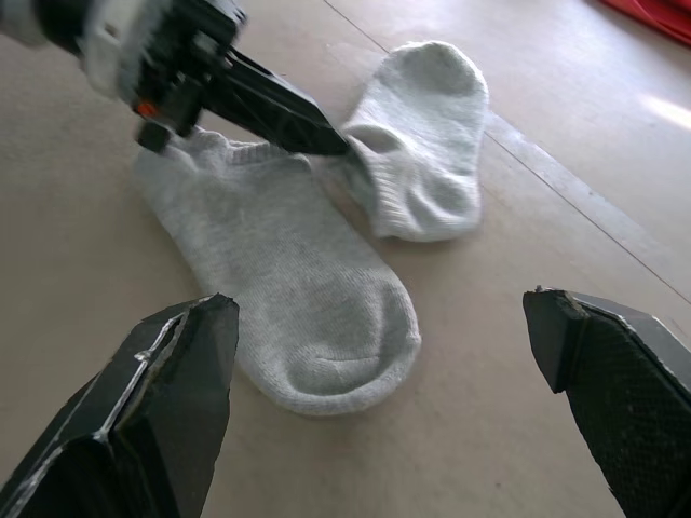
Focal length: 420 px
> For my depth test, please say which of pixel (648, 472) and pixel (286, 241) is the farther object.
Pixel (286, 241).
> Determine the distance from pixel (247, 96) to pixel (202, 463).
0.162 m.
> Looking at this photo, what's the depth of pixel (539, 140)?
0.250 m.
